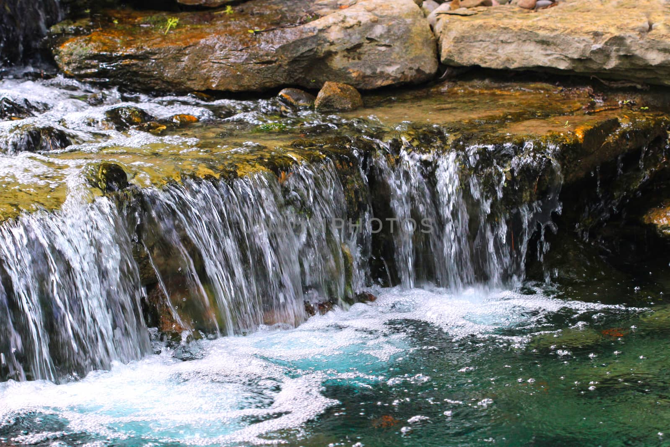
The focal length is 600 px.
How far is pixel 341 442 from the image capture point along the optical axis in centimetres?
298

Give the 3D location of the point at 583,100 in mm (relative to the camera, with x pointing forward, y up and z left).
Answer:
(6504, 1333, -2696)

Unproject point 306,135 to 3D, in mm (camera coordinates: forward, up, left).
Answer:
(5684, 831, 272)

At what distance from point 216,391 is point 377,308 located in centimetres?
177

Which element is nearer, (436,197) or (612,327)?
(612,327)

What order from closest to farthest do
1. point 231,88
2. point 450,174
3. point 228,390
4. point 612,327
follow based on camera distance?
point 228,390 → point 612,327 → point 450,174 → point 231,88

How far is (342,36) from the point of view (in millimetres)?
7016

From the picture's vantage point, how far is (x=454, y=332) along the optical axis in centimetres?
438

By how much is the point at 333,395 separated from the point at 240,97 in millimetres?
4590

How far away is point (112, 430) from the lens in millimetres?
3141

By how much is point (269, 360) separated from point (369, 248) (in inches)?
64.9

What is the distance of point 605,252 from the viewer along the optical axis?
577 centimetres

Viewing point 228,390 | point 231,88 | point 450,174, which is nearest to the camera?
point 228,390

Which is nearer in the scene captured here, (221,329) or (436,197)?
(221,329)

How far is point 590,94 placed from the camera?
664 cm

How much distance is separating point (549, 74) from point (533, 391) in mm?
4705

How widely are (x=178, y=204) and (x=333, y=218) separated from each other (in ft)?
4.46

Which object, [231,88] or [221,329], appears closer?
[221,329]

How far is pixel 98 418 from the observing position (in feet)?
10.7

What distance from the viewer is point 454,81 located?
24.1 ft

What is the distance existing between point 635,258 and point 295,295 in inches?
131

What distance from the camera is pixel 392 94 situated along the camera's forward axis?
286 inches

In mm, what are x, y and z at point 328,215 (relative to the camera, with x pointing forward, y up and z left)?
(5059, 71, 58)
